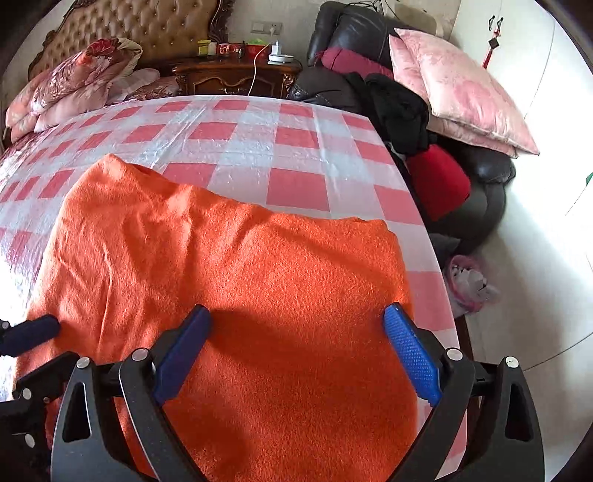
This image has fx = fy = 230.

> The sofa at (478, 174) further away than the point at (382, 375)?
Yes
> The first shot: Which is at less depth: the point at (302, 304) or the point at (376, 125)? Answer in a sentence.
The point at (302, 304) is closest.
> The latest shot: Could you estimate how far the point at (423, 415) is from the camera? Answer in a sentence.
The camera is 10.7 cm from the point at (423, 415).
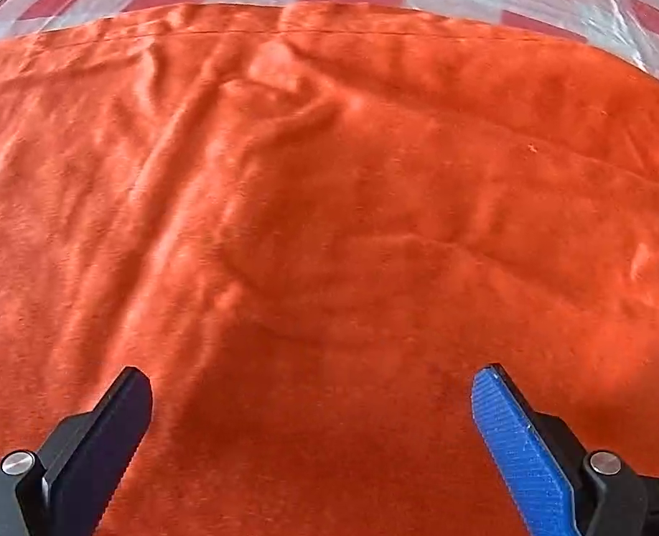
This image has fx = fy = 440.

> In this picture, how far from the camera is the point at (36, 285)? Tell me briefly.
14.4 cm, roughly.
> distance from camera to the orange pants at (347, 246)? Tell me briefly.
Looks like 14.3 cm.
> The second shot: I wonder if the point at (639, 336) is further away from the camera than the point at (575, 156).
No
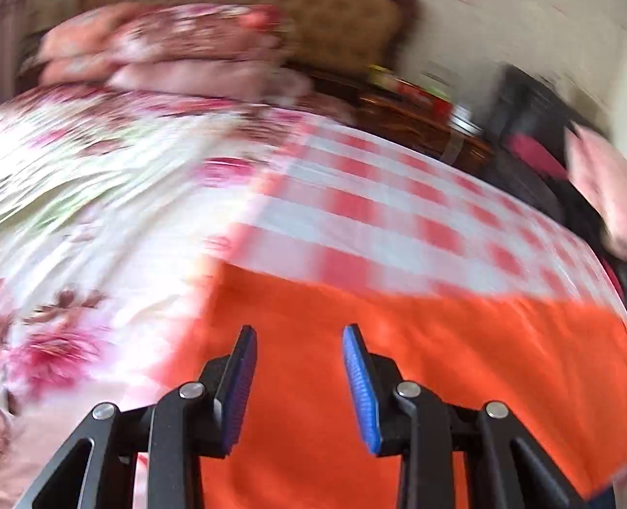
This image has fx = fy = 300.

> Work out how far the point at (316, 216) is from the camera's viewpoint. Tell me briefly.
Depth: 31.7 cm.
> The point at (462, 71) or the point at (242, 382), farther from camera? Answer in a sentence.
The point at (462, 71) lies farther out.
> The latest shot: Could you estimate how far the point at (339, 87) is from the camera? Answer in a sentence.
The camera is 130.0 cm from the point at (339, 87).
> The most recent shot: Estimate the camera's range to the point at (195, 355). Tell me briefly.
Somewhere near 17.4 cm.
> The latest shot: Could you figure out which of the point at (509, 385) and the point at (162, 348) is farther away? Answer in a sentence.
The point at (162, 348) is further away.
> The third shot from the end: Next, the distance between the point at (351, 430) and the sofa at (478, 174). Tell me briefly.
About 90.7 cm apart.
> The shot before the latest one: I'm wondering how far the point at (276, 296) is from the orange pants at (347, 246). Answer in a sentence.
The distance is about 2.8 cm.
